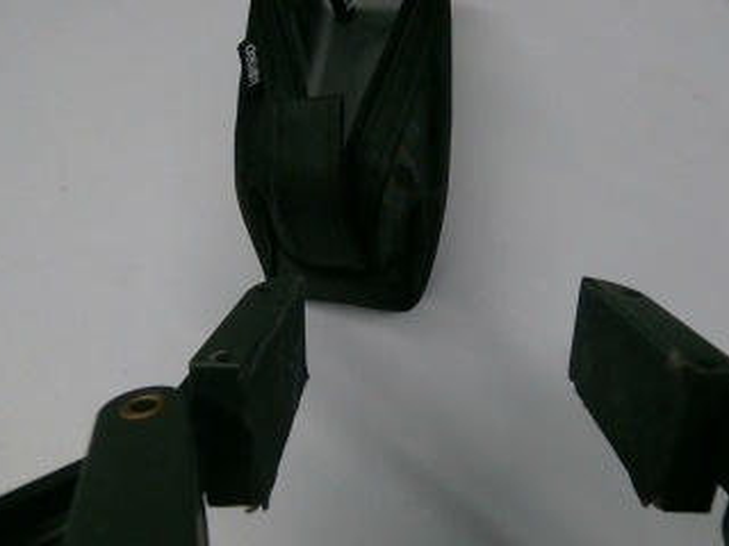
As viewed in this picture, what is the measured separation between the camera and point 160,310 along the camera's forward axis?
18.7cm

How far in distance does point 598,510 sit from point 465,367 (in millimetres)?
56

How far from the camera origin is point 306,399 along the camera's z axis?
164 mm

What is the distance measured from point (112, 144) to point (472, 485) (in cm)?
21.7

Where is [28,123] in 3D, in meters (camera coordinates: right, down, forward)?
(-0.165, -0.074, 0.252)

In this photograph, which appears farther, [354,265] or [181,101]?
[181,101]

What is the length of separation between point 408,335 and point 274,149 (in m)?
0.079

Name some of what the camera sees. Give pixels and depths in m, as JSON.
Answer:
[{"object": "pouch", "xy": [342, 146], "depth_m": 0.131}]

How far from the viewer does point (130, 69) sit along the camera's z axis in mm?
272

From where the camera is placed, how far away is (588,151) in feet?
0.703

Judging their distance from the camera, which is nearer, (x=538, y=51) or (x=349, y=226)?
(x=349, y=226)

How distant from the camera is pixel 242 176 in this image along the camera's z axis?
0.486ft

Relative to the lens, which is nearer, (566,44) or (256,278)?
(256,278)

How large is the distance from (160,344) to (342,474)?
80 mm

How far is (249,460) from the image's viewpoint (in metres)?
0.072

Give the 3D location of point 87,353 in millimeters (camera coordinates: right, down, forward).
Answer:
(-98, 29, 180)

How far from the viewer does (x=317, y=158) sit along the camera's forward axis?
0.130 meters

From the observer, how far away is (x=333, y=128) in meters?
0.129
